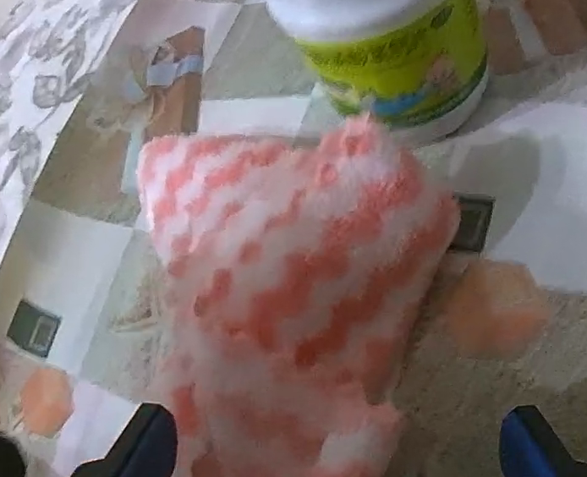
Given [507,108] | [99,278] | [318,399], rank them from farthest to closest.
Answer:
[99,278], [507,108], [318,399]

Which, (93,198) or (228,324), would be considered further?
(93,198)

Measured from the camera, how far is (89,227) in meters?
0.218

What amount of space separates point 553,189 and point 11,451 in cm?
17.7

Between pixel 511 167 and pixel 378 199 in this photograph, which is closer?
pixel 378 199

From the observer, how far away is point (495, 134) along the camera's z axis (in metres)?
0.162

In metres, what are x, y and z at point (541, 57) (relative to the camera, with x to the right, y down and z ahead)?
(0.089, -0.068, 0.166)

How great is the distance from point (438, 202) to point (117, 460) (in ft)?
0.320

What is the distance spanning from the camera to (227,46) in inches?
9.56

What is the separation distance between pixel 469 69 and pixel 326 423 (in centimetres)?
11.0

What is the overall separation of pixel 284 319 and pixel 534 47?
13.6cm

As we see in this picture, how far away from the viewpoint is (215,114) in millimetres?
224

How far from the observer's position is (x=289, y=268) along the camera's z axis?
12.5 cm

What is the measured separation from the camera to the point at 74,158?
22.9 centimetres

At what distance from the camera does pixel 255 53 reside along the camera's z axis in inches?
9.14

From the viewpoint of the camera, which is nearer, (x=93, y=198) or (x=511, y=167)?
(x=511, y=167)

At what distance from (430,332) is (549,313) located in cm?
3.5

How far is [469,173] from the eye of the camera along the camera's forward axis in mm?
160

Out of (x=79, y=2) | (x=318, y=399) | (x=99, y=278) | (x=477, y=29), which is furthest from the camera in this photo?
(x=79, y=2)

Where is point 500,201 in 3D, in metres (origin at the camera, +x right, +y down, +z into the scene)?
(0.063, -0.012, 0.151)

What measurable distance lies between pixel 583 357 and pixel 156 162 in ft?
0.513

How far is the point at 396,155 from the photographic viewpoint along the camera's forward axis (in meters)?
0.125

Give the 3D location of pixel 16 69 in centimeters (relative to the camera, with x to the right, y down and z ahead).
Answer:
(-23.1, -14.1, 37.2)
